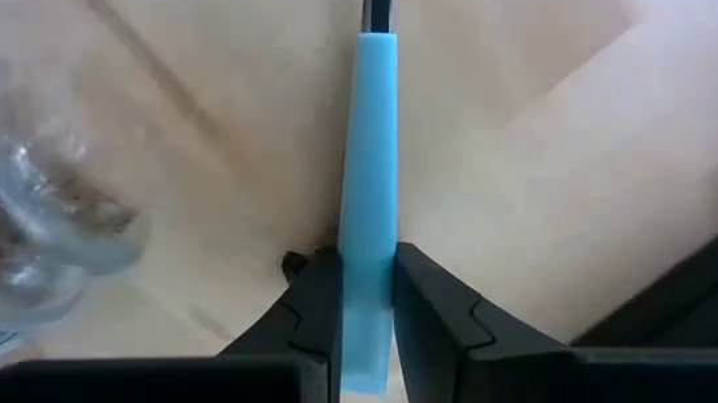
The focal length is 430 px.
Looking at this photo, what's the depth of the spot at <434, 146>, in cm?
10.8 centimeters

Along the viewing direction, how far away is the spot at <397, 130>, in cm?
9.5 centimeters

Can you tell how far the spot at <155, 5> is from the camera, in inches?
3.2 inches

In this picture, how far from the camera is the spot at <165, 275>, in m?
0.102 meters

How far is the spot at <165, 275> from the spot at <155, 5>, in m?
0.060 meters

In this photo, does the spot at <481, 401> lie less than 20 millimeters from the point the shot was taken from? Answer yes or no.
No

